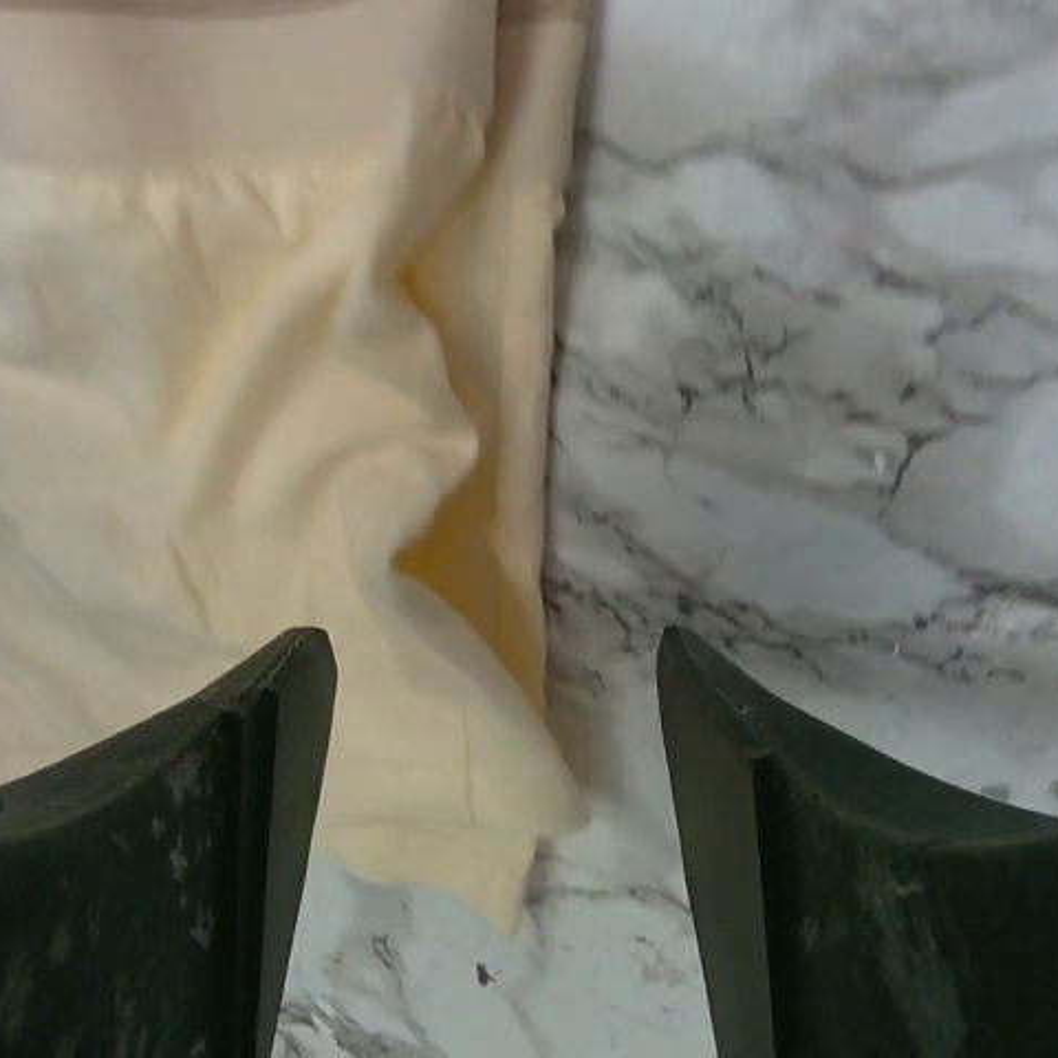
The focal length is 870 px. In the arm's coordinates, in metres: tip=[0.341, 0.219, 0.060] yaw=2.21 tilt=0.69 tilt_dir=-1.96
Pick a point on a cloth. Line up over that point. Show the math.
Cloth: at (250, 230)
Where the gripper would land: (581, 572)
Gap right in the picture: about -0.071 m
Gap up in the picture: about 0.072 m
Picture right, in the arm's axes = (cos(yaw), sin(yaw)) = (cos(2.21), sin(2.21)) = (-0.597, 0.803)
Picture up, in the arm's axes = (-sin(yaw), cos(yaw)) = (-0.803, -0.597)
Move = gap right * picture right + gap up * picture up = -0.071 * (-0.597, 0.803) + 0.072 * (-0.803, -0.597) = (-0.015, -0.100) m
New position = tip + move = (0.341, 0.219) + (-0.015, -0.100) = (0.326, 0.119) m
Length of the move = sqrt((-0.015)^2 + (-0.100)^2) = 0.101 m
Lined up before the move (within 0.02 m)? 0.101 >= 0.02, so no
